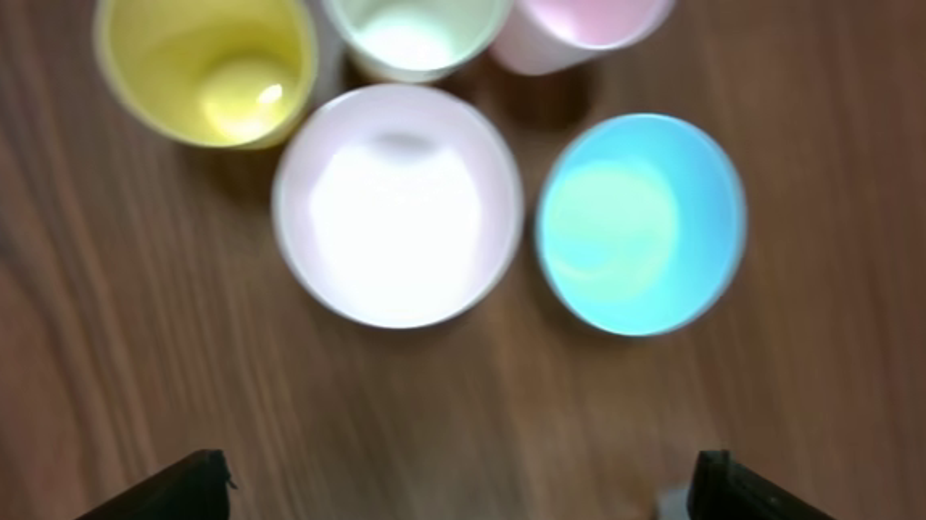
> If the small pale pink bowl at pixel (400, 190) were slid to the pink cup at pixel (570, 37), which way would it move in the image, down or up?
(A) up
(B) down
A
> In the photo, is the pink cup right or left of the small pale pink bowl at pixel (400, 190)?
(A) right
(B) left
A
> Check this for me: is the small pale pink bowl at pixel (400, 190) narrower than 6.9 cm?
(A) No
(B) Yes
A
